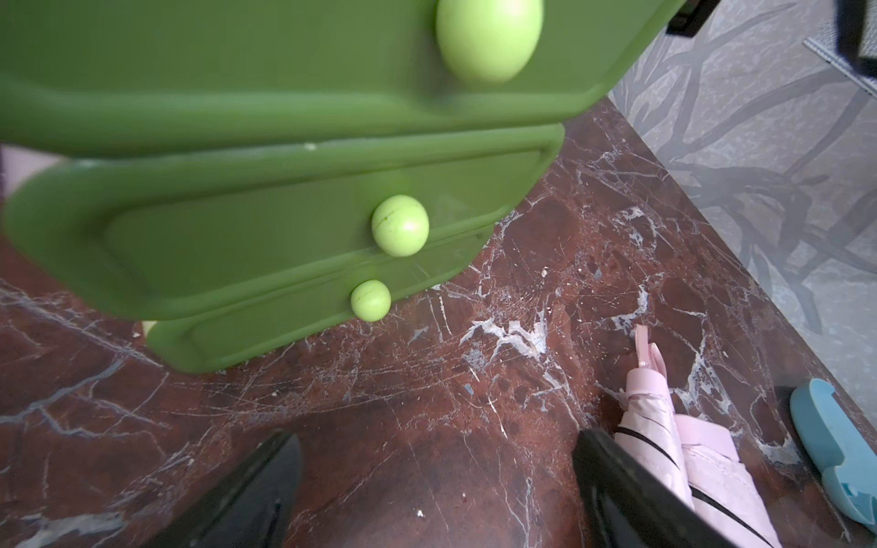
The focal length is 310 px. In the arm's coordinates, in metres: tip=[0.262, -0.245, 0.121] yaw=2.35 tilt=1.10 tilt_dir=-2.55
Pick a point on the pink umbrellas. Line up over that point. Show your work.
Pink umbrellas: pixel (650, 417)
Where the gripper would land: (371, 470)
Gap right in the picture: about 0.189 m
Gap up in the picture: about 0.032 m
Picture right, in the arm's axes = (cos(yaw), sin(yaw)) = (cos(2.35), sin(2.35)) = (-0.703, 0.711)
Picture up, in the arm's axes = (-sin(yaw), cos(yaw)) = (-0.711, -0.703)
Move = gap right * picture right + gap up * picture up = 0.189 * (-0.703, 0.711) + 0.032 * (-0.711, -0.703) = (-0.156, 0.112) m
Target = tip + move = (0.262, -0.245) + (-0.156, 0.112) = (0.106, -0.133) m
Length of the move = sqrt((-0.156)^2 + 0.112^2) = 0.192 m
Lined up to begin with (within 0.02 m)? 0.192 >= 0.02, so no
